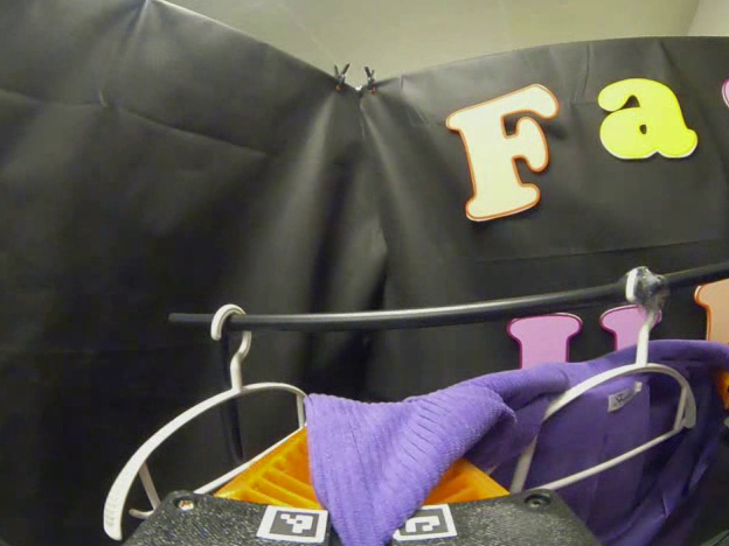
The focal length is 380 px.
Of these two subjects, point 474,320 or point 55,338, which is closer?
point 474,320

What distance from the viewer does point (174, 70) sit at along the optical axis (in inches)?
20.03

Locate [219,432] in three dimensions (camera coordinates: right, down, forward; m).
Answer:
(-0.226, 0.293, 0.513)

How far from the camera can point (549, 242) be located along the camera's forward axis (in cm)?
68.1

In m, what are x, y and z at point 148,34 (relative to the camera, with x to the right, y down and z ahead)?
(-0.397, -0.477, 0.459)

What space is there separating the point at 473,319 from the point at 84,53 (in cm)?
67.4

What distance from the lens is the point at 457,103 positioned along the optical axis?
0.844 m

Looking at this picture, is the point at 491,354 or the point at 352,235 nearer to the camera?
the point at 491,354

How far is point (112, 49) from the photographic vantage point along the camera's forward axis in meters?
0.402

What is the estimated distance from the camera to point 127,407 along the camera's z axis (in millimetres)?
403

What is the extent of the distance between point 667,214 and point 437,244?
513mm

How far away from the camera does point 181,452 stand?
1.513ft

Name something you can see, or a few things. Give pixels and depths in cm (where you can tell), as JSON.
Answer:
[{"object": "rail", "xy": [434, 316], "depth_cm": 27.4}, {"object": "purple sweater", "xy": [386, 462]}]

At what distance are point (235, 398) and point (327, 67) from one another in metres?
1.071

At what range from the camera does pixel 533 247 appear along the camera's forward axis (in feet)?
2.292

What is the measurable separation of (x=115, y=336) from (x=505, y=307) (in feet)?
1.484

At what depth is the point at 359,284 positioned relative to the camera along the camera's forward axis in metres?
0.821

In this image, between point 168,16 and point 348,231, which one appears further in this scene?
point 348,231
